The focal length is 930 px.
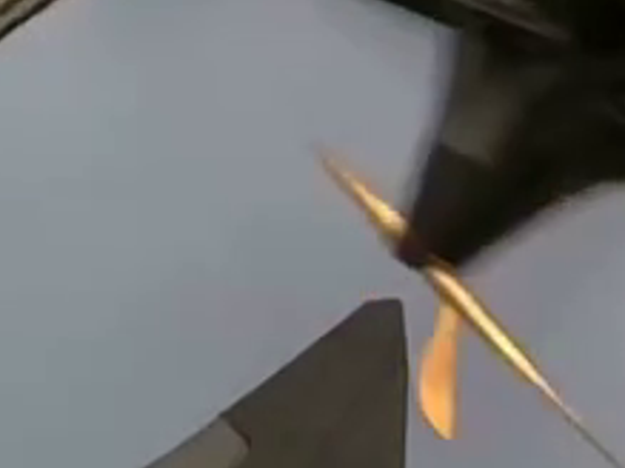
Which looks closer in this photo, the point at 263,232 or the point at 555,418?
the point at 555,418

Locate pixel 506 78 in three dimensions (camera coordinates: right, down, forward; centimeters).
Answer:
(5.4, -4.3, 25.2)

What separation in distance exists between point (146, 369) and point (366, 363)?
30.6 centimetres

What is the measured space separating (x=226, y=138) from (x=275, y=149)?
0.025 meters

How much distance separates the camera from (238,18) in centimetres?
58.4

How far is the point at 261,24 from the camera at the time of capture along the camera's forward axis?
586 millimetres

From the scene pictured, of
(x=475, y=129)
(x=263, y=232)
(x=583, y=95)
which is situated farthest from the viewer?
(x=263, y=232)

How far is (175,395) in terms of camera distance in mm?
378

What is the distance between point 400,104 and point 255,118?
0.300 feet

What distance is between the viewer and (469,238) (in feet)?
0.846

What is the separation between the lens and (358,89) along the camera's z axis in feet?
1.819

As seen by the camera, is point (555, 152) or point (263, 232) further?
point (263, 232)

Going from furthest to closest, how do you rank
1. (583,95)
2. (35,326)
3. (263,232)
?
(263,232), (35,326), (583,95)

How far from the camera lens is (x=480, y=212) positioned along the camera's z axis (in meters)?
0.254

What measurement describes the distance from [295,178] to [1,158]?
13.6 centimetres

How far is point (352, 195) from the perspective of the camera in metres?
0.484

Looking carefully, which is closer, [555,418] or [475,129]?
[475,129]

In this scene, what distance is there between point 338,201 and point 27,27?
0.200 meters

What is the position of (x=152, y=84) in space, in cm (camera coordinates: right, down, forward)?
(-8.3, -8.1, 51.9)

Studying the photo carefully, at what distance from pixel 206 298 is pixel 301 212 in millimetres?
75

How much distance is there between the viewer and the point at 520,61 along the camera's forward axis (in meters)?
0.246

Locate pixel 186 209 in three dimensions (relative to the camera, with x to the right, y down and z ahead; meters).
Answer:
(-0.056, -0.012, 0.453)

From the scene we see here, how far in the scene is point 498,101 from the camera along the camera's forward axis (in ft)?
0.826
